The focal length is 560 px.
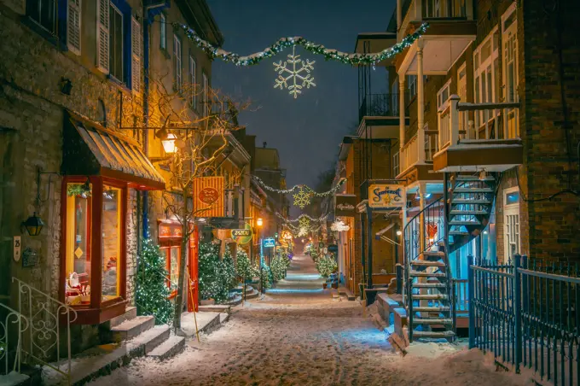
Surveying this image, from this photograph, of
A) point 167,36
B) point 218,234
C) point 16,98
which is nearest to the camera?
point 16,98

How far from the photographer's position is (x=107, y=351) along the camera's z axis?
10164 millimetres

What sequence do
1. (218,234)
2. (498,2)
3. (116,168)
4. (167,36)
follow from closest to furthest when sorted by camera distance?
(116,168) → (498,2) → (167,36) → (218,234)

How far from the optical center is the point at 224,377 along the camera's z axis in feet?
32.1

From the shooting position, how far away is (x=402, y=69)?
1691 centimetres

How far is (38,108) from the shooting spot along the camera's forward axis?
8883 millimetres

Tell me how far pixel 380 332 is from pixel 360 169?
50.8 ft

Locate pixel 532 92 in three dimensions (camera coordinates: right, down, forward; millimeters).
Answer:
(4597, -1899, 10523)

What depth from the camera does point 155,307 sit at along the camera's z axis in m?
13.5

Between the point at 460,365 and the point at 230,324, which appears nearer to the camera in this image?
the point at 460,365

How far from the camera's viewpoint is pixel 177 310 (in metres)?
13.4

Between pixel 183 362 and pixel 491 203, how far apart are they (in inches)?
294

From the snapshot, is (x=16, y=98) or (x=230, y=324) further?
(x=230, y=324)

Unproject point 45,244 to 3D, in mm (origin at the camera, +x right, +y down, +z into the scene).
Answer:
(-4007, 846, 9109)

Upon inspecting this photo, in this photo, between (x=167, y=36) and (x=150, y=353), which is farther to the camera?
(x=167, y=36)

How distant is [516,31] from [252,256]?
31315 millimetres

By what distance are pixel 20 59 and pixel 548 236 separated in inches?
373

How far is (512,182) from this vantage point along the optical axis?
11.6 meters

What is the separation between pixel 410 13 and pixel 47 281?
13025 mm

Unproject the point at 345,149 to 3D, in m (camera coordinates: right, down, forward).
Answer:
(3.44, -2.75, 34.72)

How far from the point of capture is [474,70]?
14695 mm

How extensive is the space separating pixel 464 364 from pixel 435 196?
468 inches

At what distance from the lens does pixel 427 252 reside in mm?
13273
